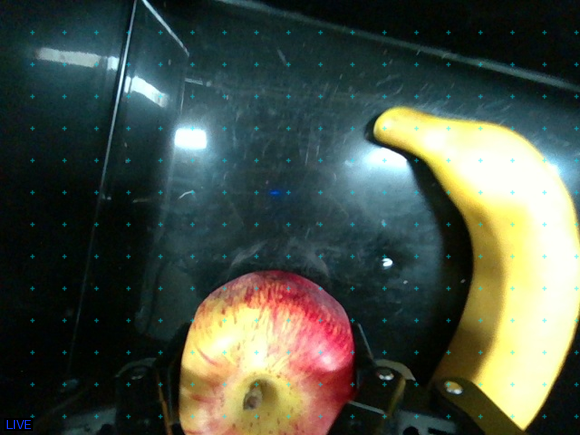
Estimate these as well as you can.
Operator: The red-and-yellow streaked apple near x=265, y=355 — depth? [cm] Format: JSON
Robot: {"estimate_cm": 11.0}
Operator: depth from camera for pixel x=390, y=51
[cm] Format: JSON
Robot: {"estimate_cm": 17.0}
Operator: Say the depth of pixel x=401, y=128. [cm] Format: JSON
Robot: {"estimate_cm": 15.8}
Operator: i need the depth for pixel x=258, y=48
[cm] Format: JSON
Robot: {"estimate_cm": 17.0}
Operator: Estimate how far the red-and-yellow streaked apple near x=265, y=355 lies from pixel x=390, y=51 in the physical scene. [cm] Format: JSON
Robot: {"estimate_cm": 15.0}
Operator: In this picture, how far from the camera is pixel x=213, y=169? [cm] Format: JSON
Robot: {"estimate_cm": 17.6}
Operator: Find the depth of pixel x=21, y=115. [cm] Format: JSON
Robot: {"estimate_cm": 12.5}
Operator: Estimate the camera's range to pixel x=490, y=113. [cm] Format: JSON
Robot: {"estimate_cm": 17.3}
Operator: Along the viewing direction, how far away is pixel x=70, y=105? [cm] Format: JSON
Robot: {"estimate_cm": 14.6}
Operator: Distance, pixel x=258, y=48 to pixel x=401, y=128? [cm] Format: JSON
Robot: {"estimate_cm": 7.9}
